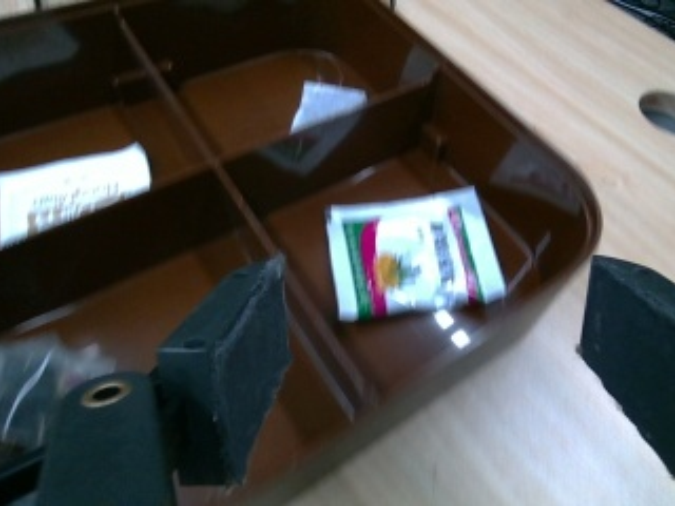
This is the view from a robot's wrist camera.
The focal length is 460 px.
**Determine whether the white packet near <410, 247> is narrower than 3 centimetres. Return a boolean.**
False

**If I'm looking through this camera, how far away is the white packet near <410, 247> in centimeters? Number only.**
22.7

